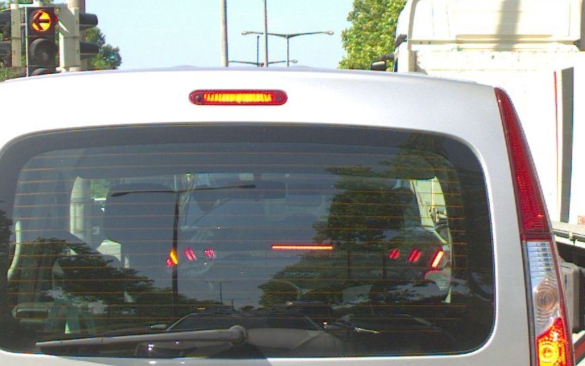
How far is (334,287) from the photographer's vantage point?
5.31 m

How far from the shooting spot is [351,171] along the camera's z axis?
5.45 meters

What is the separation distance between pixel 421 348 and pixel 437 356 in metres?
0.10

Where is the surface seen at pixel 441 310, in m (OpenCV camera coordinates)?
(0.40, 0.34, 6.06)

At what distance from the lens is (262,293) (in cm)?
580

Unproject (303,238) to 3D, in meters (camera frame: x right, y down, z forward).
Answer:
(0.03, 0.13, 5.35)

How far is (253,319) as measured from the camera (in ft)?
17.6

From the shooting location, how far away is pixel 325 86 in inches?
216

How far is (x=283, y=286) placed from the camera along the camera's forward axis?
5317 millimetres

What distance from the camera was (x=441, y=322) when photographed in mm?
5447

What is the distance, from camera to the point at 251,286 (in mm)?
5355

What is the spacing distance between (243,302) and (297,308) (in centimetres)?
29

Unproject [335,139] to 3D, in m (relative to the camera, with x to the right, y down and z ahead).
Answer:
(0.10, -0.10, 5.40)

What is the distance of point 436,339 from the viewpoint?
5422 millimetres
